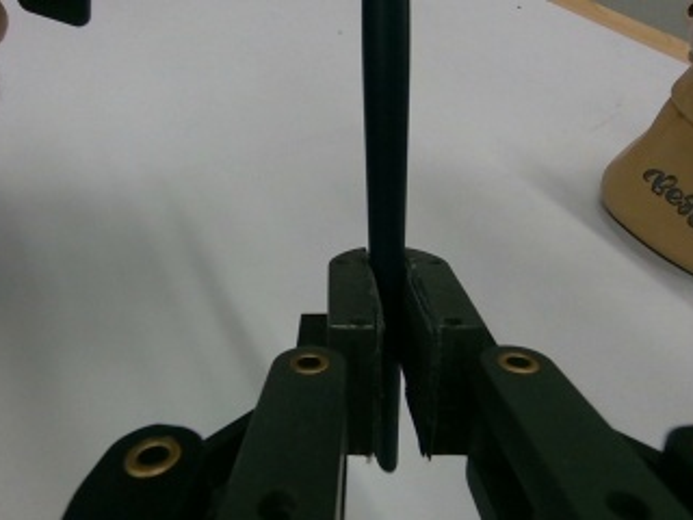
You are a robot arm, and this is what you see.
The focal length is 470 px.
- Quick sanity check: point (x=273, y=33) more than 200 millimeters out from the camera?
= Yes.
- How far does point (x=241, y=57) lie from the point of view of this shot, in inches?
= 13.2
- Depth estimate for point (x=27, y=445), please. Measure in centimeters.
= 15.1
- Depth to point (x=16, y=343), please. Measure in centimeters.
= 17.5
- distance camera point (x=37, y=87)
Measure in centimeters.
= 29.7
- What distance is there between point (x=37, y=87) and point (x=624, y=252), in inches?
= 13.9
